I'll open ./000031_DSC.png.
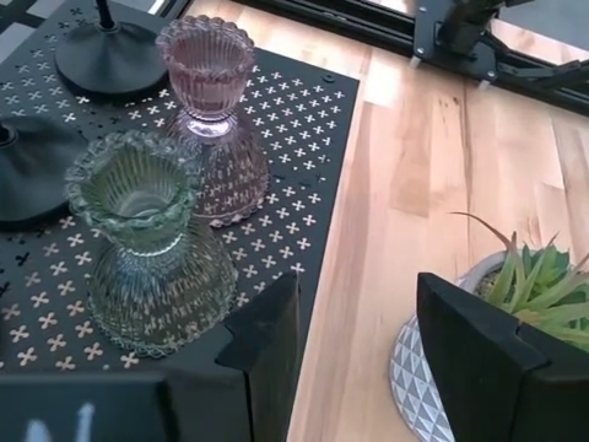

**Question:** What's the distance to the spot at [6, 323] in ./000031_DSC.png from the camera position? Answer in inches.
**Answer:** approximately 7.2 inches

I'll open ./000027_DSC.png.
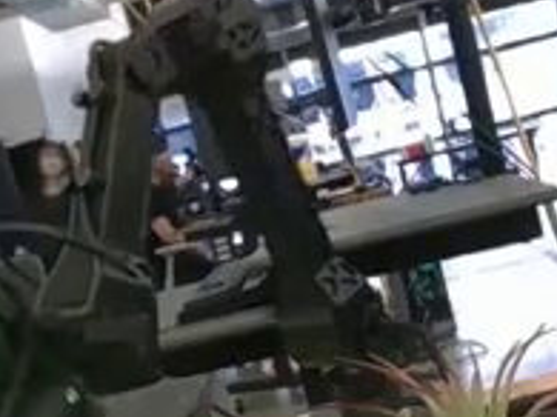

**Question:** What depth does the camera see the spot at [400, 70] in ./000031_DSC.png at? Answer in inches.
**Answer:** approximately 21.3 inches

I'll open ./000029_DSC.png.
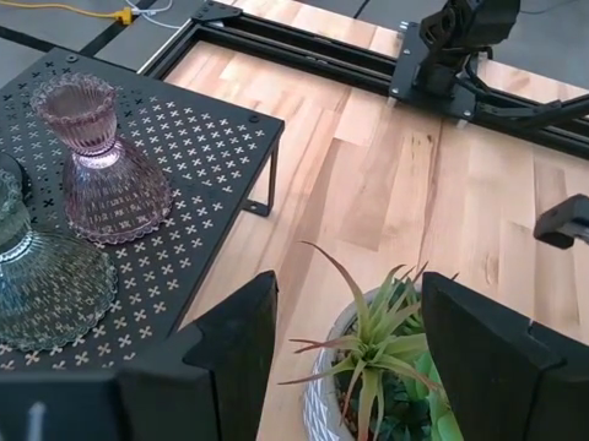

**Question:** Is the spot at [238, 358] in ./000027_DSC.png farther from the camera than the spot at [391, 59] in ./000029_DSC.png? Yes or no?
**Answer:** yes

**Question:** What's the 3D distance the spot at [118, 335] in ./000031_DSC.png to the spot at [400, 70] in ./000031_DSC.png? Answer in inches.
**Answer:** approximately 19.6 inches

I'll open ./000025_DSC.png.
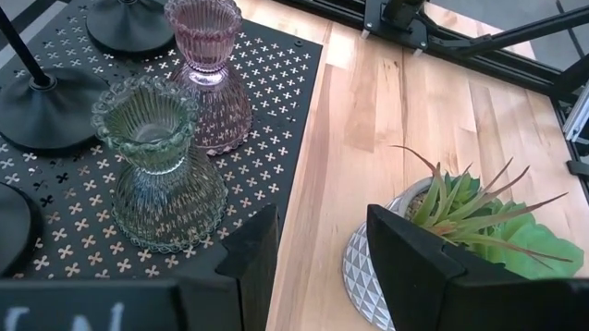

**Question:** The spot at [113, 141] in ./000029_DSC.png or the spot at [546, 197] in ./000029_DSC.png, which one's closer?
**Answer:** the spot at [113, 141] in ./000029_DSC.png

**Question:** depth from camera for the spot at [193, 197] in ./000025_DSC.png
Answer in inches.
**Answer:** approximately 6.5 inches

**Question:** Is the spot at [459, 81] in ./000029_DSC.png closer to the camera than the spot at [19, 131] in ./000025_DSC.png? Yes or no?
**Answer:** no

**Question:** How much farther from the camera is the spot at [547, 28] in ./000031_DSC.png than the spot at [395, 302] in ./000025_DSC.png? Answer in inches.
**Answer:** 89.6 inches

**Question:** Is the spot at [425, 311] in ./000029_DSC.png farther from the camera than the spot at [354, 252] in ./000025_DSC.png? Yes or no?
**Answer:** no

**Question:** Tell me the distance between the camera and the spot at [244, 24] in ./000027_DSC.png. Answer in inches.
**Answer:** approximately 26.5 inches

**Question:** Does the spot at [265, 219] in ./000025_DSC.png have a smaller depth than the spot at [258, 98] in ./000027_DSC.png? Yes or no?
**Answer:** yes

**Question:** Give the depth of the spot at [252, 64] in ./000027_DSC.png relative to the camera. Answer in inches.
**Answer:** approximately 26.7 inches

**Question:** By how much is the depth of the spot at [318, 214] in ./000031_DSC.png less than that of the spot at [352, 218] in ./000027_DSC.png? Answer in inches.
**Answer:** 47.5 inches

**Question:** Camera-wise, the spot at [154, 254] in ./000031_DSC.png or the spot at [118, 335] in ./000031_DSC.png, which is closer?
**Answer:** the spot at [154, 254] in ./000031_DSC.png

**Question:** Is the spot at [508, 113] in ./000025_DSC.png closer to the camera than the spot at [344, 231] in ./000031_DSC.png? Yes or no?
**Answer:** no

